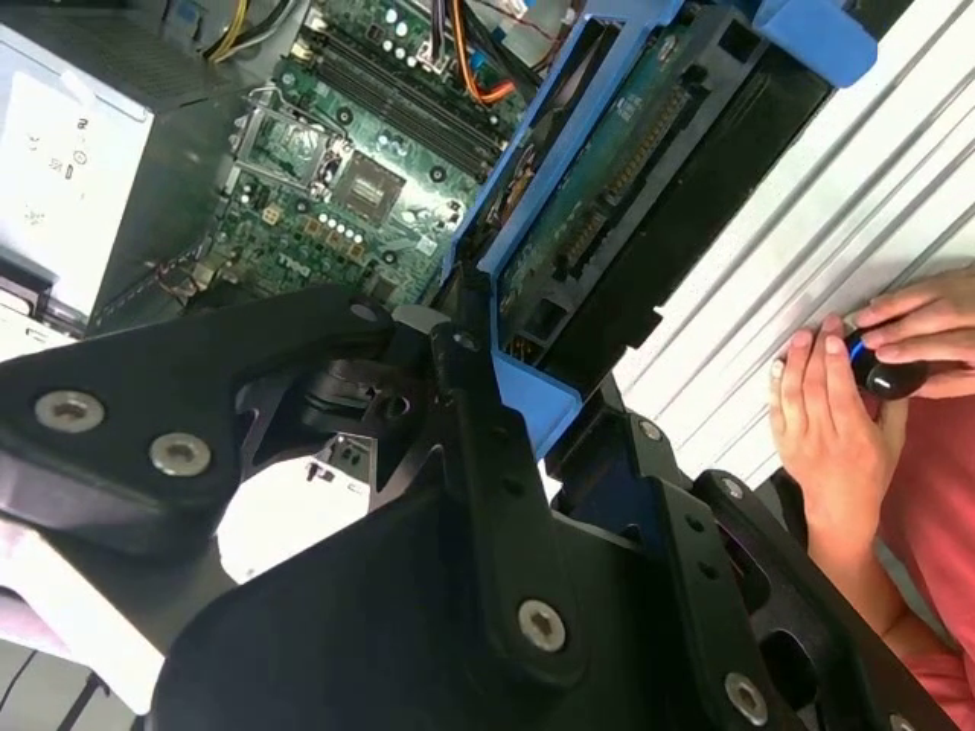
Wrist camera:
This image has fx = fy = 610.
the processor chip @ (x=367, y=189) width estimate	4.1 cm
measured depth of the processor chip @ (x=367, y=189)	44.5 cm
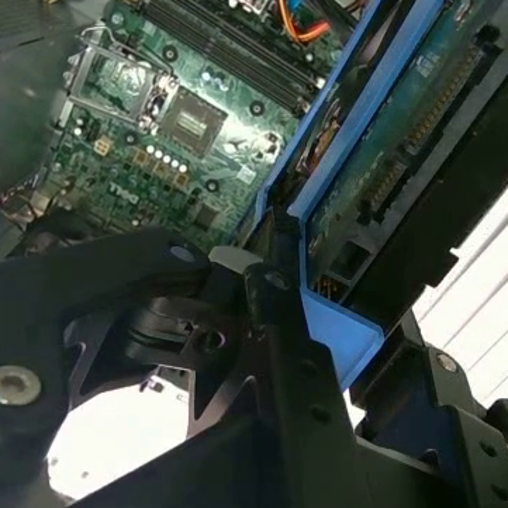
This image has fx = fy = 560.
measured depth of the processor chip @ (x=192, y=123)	44.0 cm
